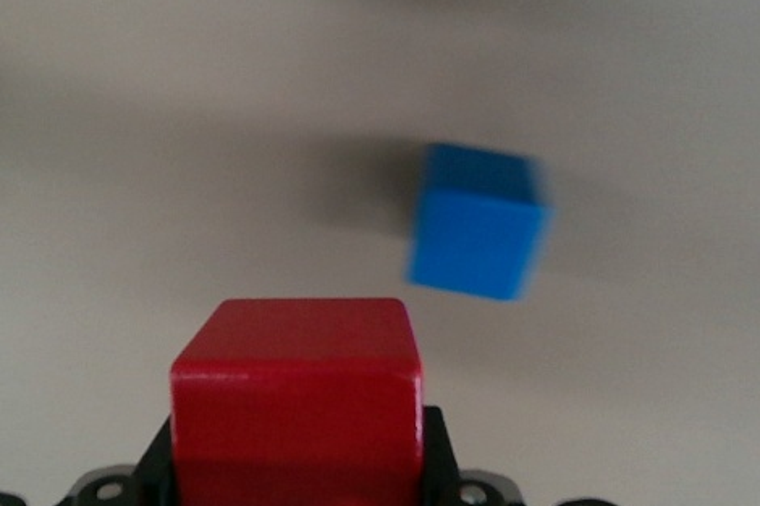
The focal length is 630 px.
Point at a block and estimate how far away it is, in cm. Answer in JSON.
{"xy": [296, 417], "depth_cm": 12.7}
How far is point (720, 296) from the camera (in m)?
0.31
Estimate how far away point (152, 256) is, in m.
0.35
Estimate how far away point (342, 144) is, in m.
0.30
